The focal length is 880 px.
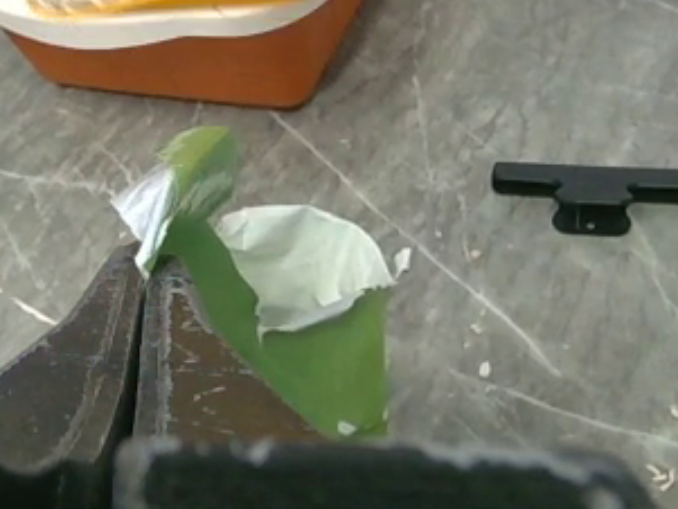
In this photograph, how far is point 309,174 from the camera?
0.53 m

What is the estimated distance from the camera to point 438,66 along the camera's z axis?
569 millimetres

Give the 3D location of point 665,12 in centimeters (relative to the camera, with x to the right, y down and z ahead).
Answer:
(19.7, -14.9, 56.4)

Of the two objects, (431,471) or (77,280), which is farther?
(77,280)

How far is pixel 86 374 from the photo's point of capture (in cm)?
9.0

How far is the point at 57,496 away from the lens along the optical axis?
4.6cm

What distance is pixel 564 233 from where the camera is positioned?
0.47 m

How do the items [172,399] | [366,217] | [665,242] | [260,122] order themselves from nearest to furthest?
1. [172,399]
2. [665,242]
3. [366,217]
4. [260,122]

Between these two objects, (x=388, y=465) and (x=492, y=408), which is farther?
(x=492, y=408)

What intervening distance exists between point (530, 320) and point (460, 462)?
41.9cm

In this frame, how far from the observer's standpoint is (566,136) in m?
0.52

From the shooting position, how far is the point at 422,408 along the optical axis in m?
0.43

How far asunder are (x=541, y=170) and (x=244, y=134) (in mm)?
183

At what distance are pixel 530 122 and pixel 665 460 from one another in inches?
8.16

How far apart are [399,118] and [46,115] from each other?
256 mm

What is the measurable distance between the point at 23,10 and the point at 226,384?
0.48m

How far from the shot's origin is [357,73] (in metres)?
0.58

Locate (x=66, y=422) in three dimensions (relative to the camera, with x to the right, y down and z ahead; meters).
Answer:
(-0.024, 0.015, 0.078)

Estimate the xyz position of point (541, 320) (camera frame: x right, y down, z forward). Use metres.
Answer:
(0.094, 0.030, 0.445)

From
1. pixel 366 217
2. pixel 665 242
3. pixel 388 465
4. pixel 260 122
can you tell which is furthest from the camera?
pixel 260 122

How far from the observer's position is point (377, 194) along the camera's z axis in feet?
1.68

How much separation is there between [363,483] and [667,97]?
526mm

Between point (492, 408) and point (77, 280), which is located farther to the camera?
point (77, 280)
